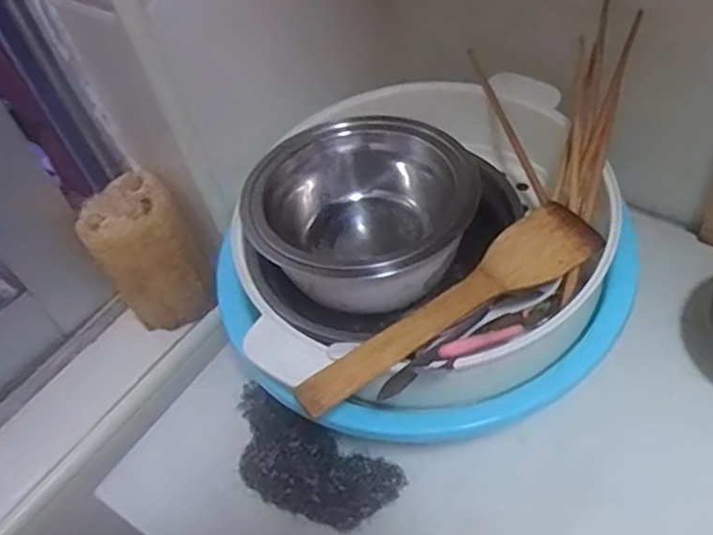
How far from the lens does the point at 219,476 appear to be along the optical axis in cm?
56.4

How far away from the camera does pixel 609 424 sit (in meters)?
0.525

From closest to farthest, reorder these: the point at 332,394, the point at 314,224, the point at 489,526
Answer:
1. the point at 332,394
2. the point at 489,526
3. the point at 314,224

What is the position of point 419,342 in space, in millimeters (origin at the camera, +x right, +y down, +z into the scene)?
(41, 47, 437)

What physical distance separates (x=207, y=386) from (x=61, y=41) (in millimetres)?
296

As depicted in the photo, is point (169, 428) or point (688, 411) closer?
point (688, 411)

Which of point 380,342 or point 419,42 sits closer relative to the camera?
point 380,342

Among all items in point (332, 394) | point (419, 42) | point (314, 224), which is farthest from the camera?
point (419, 42)

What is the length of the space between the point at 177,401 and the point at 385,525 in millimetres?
209

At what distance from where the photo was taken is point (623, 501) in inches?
19.45

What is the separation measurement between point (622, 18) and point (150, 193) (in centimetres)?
40.2

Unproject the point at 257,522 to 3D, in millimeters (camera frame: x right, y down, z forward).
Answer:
(-71, 189, 536)

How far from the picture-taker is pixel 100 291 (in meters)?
0.643

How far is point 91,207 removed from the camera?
576mm

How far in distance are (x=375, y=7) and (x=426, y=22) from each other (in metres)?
0.073

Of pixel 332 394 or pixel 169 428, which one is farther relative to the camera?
pixel 169 428

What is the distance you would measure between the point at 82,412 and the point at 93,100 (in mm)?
258

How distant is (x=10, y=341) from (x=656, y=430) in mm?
518

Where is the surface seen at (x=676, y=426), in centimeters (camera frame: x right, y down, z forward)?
(24.8, 12.3, 51.9)

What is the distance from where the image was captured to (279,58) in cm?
63.0

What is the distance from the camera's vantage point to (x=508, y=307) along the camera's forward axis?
49.2cm

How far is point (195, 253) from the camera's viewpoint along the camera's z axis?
2.017ft

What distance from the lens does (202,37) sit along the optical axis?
536mm
